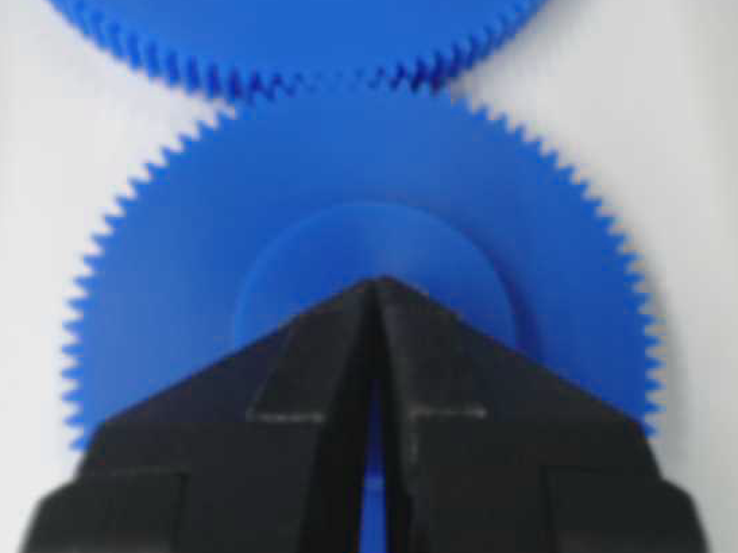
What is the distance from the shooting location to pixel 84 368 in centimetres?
17.6

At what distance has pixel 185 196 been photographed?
0.182m

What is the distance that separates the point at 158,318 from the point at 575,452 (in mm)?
119

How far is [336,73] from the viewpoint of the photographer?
0.193 metres

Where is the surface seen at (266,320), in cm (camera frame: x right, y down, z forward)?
(-2.0, 0.9, 17.2)

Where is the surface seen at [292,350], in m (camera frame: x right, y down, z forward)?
(-0.009, 0.009, 0.104)

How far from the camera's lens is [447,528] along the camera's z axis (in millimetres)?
66

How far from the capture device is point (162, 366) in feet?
0.574

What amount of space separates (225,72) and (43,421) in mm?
90

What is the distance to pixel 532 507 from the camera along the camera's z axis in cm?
6.8

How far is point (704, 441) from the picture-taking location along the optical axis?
0.654ft

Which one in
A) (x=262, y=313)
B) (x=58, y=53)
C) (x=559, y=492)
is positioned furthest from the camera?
(x=58, y=53)

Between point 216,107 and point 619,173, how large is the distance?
0.100 metres

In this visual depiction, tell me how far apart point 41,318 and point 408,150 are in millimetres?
95

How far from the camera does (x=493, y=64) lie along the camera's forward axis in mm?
220

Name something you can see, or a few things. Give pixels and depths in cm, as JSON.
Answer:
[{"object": "large gear", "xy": [293, 3], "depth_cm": 19.8}]

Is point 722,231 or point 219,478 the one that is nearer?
point 219,478

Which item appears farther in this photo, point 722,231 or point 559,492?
point 722,231
